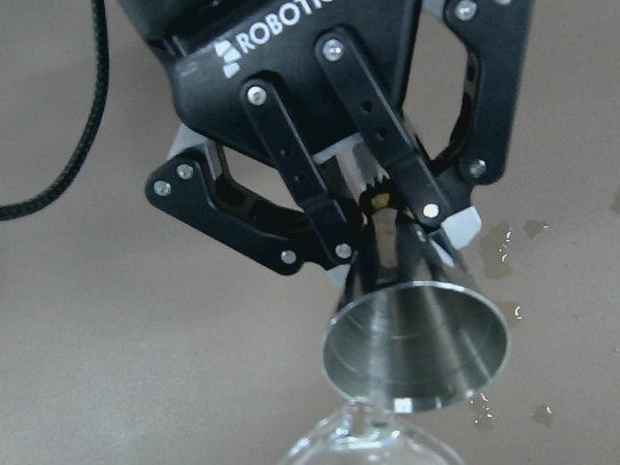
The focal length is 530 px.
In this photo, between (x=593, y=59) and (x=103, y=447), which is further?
(x=103, y=447)

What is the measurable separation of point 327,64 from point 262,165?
0.702 feet

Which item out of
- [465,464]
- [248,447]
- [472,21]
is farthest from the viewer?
[248,447]

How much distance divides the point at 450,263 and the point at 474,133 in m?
0.040

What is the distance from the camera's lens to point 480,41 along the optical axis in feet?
0.465

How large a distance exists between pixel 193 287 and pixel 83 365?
10.5 centimetres

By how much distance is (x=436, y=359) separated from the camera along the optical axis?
0.495 ft

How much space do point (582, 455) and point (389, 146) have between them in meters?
0.277

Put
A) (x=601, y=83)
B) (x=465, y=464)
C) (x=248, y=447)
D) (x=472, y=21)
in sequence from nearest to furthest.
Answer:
(x=472, y=21), (x=601, y=83), (x=465, y=464), (x=248, y=447)

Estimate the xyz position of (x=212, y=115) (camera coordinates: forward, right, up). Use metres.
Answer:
(0.156, -0.029, 0.034)

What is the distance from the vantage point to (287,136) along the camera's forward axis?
0.153 m

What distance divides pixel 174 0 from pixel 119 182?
0.861 feet

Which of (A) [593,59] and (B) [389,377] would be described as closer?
(B) [389,377]

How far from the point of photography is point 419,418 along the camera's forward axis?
0.342 m

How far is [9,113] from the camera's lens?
0.388 m

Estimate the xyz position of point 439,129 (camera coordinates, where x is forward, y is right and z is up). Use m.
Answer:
(0.331, 0.081, 0.064)

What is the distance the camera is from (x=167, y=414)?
37.7 centimetres

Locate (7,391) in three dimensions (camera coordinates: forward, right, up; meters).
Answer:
(0.402, -0.231, -0.121)

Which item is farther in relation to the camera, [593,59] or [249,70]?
[593,59]

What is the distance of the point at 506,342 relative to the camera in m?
0.131

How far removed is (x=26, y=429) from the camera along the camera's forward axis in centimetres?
40.0

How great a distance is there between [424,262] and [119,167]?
0.296 meters

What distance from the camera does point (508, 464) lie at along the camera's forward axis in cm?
33.3
